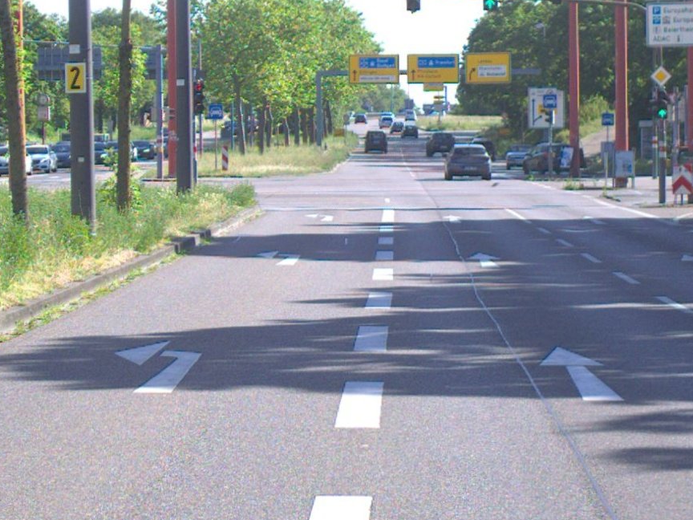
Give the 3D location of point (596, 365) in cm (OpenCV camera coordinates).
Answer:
(178, 74, 1972)

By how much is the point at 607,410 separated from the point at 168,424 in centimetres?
274

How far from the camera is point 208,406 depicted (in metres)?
16.3

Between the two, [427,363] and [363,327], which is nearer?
[427,363]

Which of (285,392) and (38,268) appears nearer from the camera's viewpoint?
(285,392)

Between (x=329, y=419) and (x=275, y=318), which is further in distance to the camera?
(x=275, y=318)

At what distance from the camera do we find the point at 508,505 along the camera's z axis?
38.9 ft

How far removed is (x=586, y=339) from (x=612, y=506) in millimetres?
10290

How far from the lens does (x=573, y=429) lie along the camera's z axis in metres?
15.3

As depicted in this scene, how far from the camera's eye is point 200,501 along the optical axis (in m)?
12.0

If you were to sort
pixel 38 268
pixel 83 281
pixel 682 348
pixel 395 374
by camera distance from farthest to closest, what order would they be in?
pixel 83 281
pixel 38 268
pixel 682 348
pixel 395 374

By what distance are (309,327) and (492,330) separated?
5.10 ft

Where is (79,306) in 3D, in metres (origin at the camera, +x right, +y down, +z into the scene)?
(-2.50, 0.43, 25.66)

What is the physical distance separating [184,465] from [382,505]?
158cm

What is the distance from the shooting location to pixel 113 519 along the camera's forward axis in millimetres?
11311

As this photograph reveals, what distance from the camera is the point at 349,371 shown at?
19010 millimetres

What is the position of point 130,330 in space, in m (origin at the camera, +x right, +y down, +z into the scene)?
(-1.80, 0.58, 22.81)

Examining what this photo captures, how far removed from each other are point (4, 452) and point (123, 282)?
15.7 metres

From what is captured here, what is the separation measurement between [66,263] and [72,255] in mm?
1355

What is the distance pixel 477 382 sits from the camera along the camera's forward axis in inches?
721

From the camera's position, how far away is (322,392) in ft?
56.7

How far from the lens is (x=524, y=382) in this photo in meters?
18.2

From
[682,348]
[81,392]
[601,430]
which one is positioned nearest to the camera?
[601,430]
